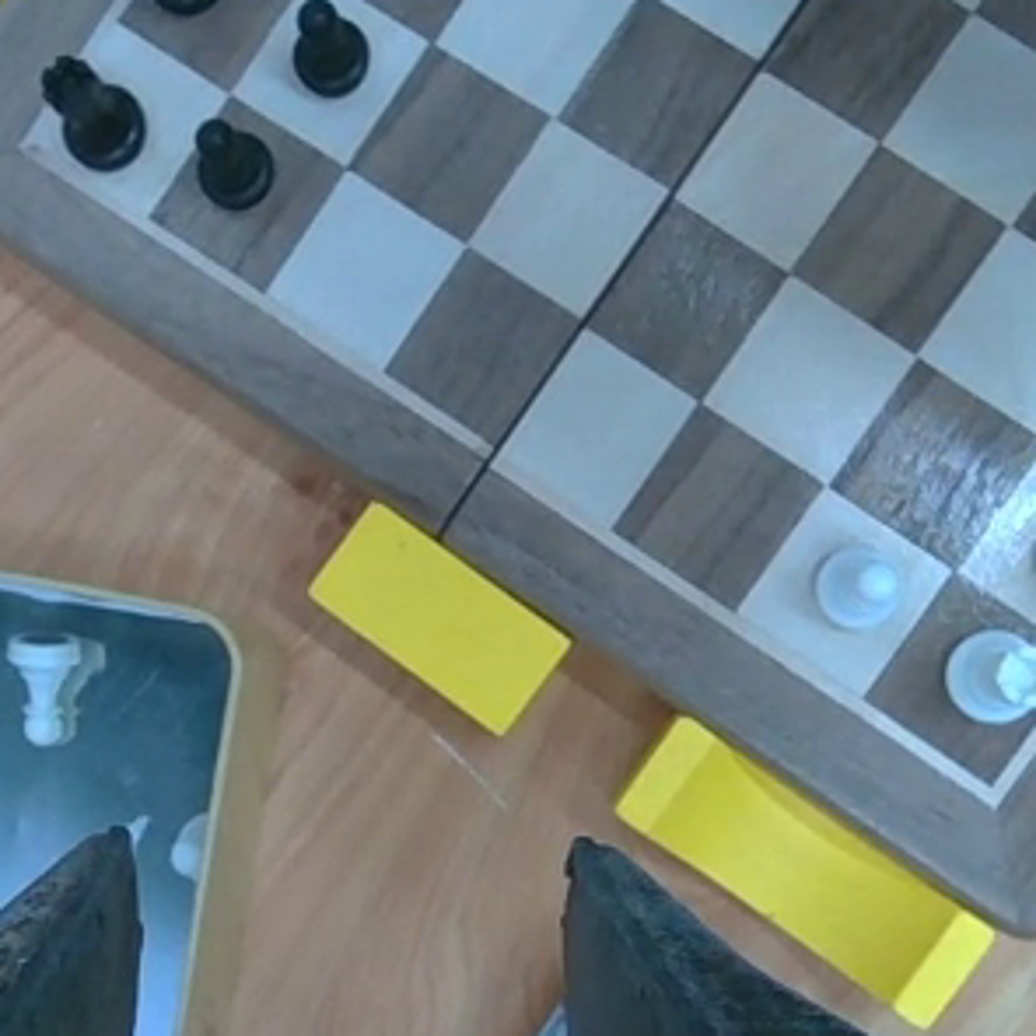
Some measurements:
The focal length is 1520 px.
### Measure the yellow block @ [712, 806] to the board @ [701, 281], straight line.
10.5 cm

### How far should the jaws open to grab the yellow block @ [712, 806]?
2.5 cm

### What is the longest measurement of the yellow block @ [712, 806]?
7.4 cm

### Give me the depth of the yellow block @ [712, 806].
30.9 cm

